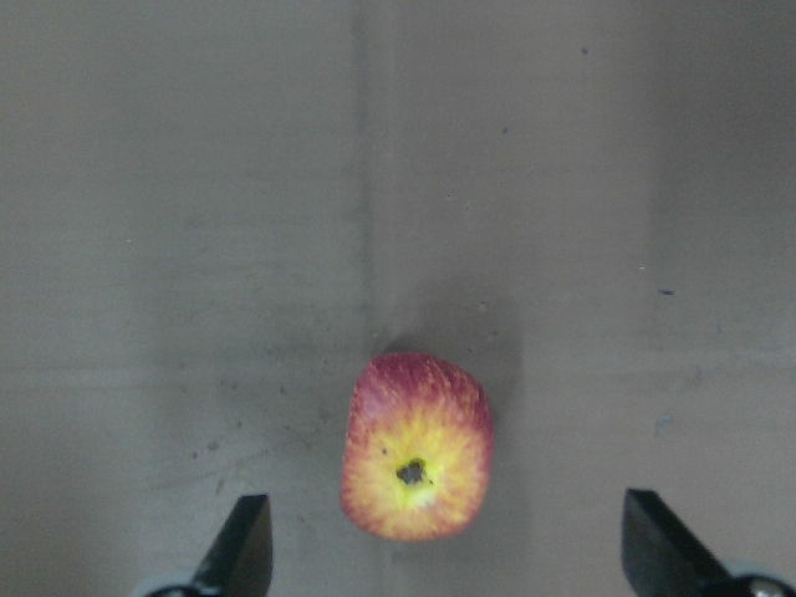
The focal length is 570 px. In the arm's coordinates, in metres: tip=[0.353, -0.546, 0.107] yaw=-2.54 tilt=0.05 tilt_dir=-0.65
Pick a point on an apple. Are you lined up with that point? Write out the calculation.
Apple: pixel (418, 438)
Where the gripper would land: (437, 459)
Offset right in the picture ≈ -0.007 m
Offset up in the picture ≈ 0.007 m
Picture right, in the arm's axes = (cos(yaw), sin(yaw)) = (cos(-2.54), sin(-2.54)) = (-0.824, -0.566)
Picture up, in the arm's axes = (-sin(yaw), cos(yaw)) = (0.566, -0.824)
Move = offset right · picture right + offset up · picture up = -0.007 · (-0.824, -0.566) + 0.007 · (0.566, -0.824) = (0.010, -0.002) m
New position = tip + move = (0.353, -0.546) + (0.010, -0.002) = (0.363, -0.548) m
Length of the move = √(0.010² + (-0.002)²) = 0.010 m
Lined up (within 0.02 m)? 0.010 < 0.02, so yes
